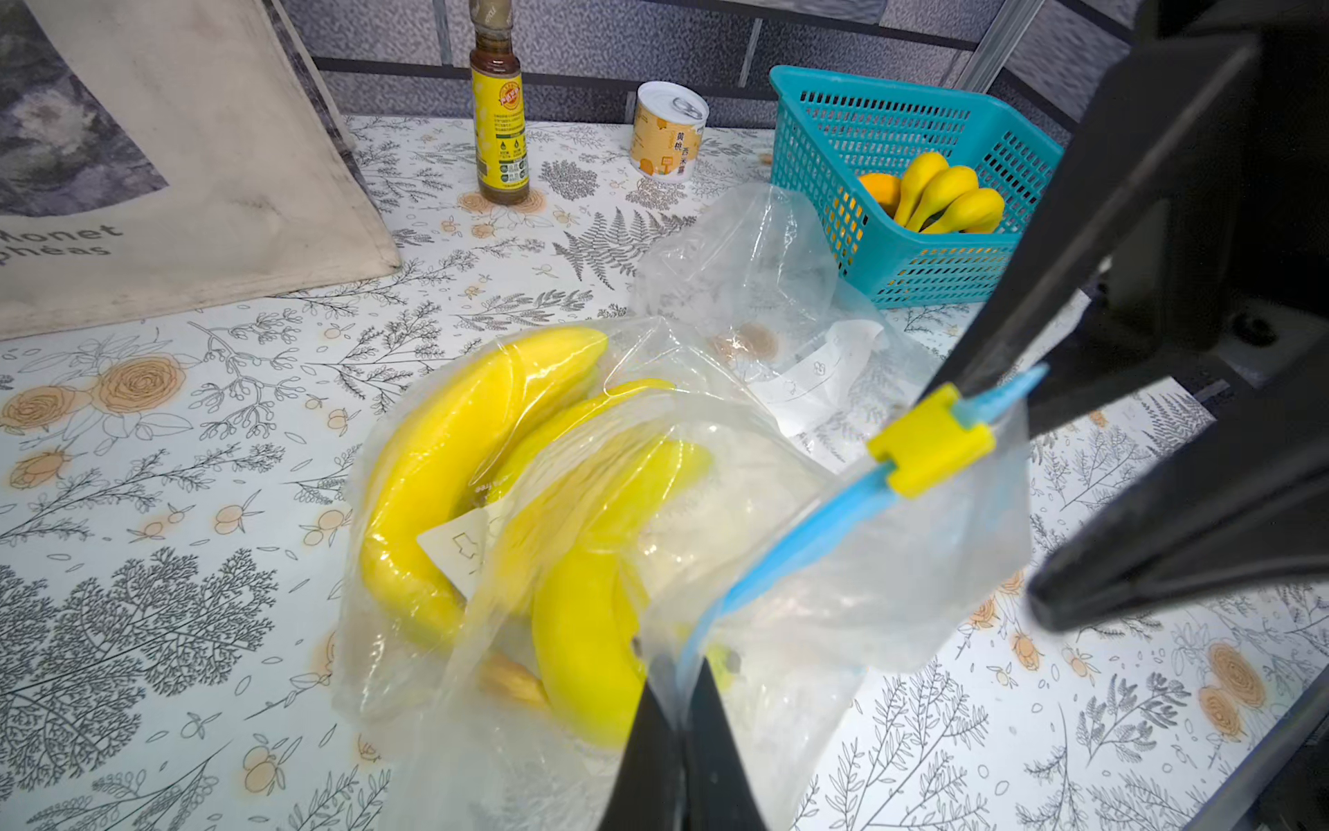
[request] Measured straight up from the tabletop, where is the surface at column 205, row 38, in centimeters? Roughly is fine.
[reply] 14
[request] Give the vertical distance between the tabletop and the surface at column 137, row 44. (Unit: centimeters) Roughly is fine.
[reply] 14
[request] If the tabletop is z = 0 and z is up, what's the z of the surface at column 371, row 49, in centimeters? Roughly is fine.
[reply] 4
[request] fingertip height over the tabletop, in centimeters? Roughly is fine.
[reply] 17
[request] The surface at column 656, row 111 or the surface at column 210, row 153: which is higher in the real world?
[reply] surface at column 210, row 153
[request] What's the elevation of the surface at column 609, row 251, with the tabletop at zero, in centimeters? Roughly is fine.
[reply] 0
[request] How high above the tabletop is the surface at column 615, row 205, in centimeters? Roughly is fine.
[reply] 0
